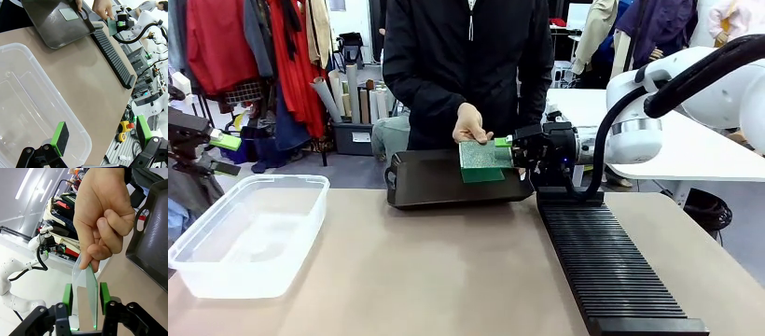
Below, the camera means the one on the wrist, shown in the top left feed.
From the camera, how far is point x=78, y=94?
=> roughly 50.3cm
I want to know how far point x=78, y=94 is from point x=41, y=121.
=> roughly 19.7cm
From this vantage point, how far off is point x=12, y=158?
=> roughly 24.4cm
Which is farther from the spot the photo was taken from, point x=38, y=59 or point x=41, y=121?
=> point x=38, y=59
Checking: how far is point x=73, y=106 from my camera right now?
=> roughly 45.7cm
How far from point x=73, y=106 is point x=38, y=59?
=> roughly 21.2cm
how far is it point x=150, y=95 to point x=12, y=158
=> roughly 302.2cm
